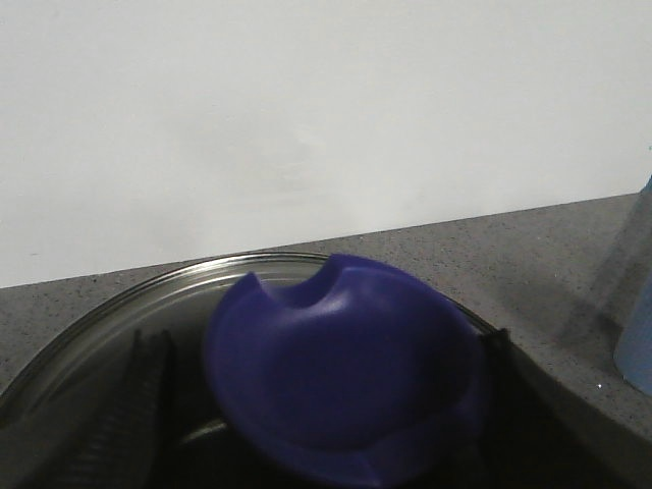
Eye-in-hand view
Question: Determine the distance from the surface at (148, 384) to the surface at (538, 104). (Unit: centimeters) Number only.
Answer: 45.2

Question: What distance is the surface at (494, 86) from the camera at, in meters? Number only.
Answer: 0.429

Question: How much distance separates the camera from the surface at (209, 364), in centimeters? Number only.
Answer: 9.9

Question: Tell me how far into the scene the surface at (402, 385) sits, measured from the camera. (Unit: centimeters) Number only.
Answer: 10.8

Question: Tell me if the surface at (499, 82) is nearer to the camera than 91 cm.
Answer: Yep.

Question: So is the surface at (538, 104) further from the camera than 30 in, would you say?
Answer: Nope.

